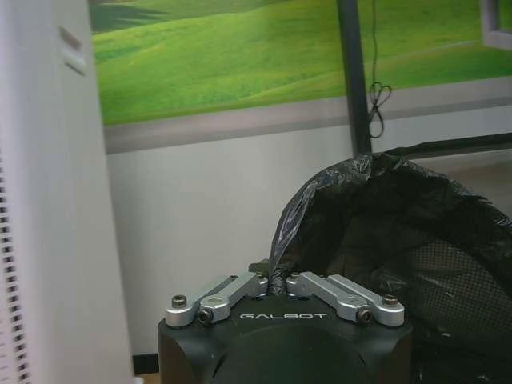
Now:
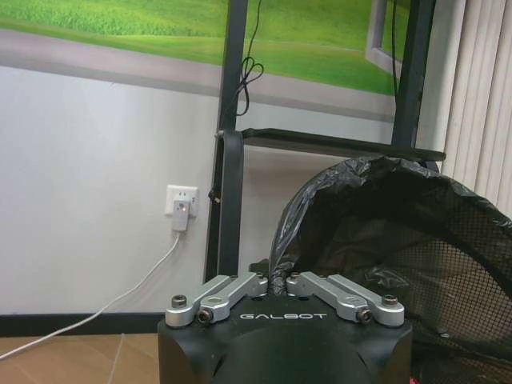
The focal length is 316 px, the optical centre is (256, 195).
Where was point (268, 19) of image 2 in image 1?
[373, 41]
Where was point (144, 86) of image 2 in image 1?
[276, 132]
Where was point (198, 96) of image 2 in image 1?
[324, 129]
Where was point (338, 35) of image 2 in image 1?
[449, 32]
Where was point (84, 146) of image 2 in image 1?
[237, 196]
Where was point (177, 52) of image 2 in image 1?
[298, 96]
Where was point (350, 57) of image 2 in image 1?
[466, 49]
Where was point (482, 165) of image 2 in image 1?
out of view
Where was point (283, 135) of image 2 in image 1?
[437, 146]
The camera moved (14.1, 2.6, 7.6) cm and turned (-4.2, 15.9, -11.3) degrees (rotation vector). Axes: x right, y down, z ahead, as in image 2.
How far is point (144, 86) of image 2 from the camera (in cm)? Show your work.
Match in image 1: (276, 132)
Lens distortion: small
With the camera's turn undone = (276, 132) rotated by (4.2, -15.9, 11.3) degrees = (202, 103)
Shift in x = 202 − 144 = 58 px
Pixels from centre = 202 − 256 = -54 px
Depth = (focal length × move right − pixels from centre × move ahead) / shift = (316 × 14.1 − (-54) × 7.6) / 58 = (4455.6 − (-410.4)) / 58 = 4866 / 58 = 83.9 cm
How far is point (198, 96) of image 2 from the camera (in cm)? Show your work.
Match in image 1: (324, 129)
Lens distortion: small
With the camera's turn undone = (324, 129) rotated by (4.2, -15.9, 11.3) degrees = (250, 112)
Shift in x = 250 − 198 = 52 px
Pixels from centre = 250 − 256 = -6 px
Depth = (focal length × move right − pixels from centre × move ahead) / shift = (316 × 14.1 − (-6) × 7.6) / 52 = (4455.6 − (-45.6)) / 52 = 4501.2 / 52 = 86.6 cm
